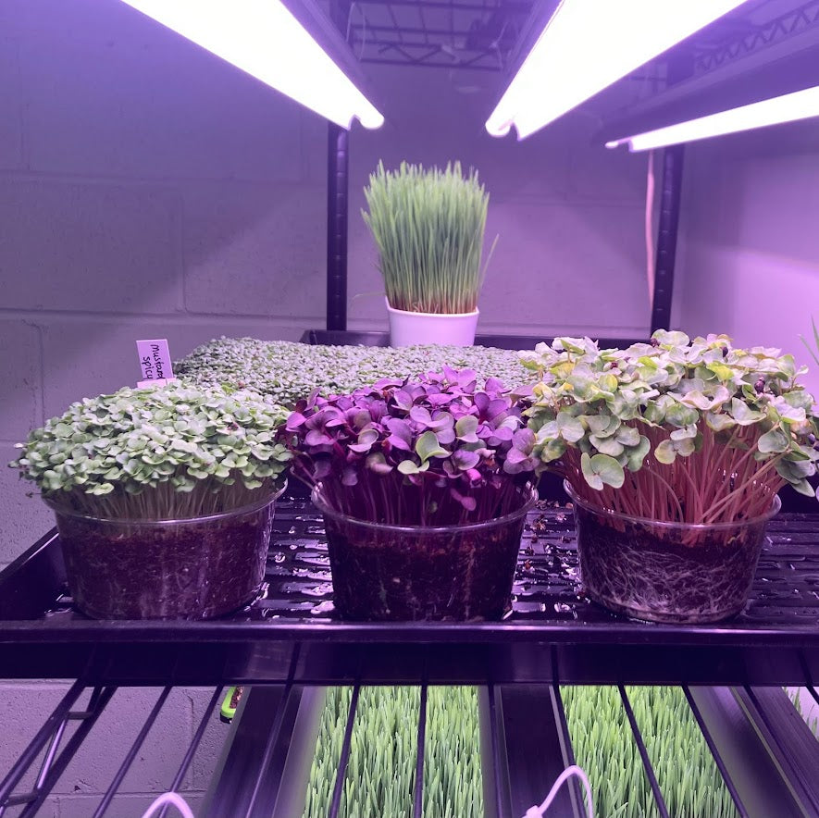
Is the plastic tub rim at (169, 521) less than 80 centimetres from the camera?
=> Yes.
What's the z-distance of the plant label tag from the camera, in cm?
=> 81.0 centimetres.
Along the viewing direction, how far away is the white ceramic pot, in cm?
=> 99.2 centimetres.
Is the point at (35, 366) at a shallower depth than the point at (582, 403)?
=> No.
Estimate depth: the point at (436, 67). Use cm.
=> 119.2 centimetres.
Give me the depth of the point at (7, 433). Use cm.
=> 125.8 centimetres.
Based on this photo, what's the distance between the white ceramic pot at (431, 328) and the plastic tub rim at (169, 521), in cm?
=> 41.8 centimetres.
